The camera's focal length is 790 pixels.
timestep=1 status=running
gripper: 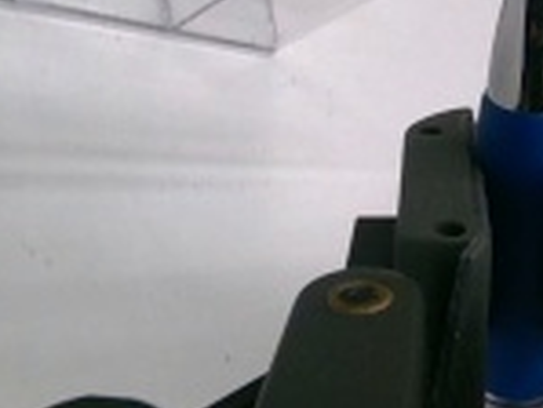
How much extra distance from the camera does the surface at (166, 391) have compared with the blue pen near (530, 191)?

10.1 centimetres

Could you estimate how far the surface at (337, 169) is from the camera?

25.5 centimetres

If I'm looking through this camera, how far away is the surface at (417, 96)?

30.0 centimetres

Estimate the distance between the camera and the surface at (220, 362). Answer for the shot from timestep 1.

20.4 centimetres

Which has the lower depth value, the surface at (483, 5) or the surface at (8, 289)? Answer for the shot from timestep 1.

The surface at (8, 289)

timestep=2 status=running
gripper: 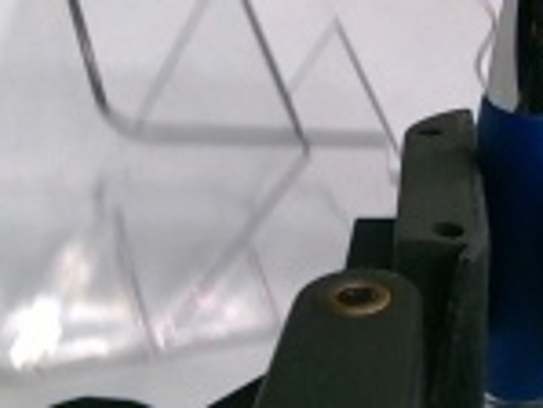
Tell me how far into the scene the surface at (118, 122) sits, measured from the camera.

14.5 centimetres

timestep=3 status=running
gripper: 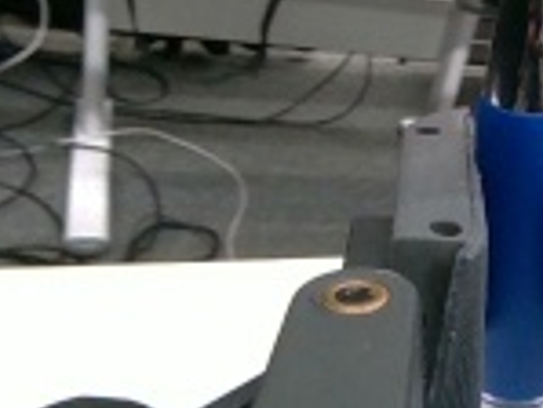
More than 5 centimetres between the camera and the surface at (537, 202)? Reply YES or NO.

YES

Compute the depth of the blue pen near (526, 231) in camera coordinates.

10.1 centimetres

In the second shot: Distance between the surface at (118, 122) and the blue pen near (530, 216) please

7.9 centimetres

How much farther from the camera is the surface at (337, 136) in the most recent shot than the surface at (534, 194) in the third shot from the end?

177.8 centimetres

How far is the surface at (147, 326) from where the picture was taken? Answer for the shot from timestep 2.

22.0 centimetres

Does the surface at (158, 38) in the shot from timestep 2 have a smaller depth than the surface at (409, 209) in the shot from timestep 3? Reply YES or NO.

NO

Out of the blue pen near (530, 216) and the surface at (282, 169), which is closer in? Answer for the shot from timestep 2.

The blue pen near (530, 216)

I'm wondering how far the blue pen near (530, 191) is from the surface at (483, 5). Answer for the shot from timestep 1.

29.8 centimetres

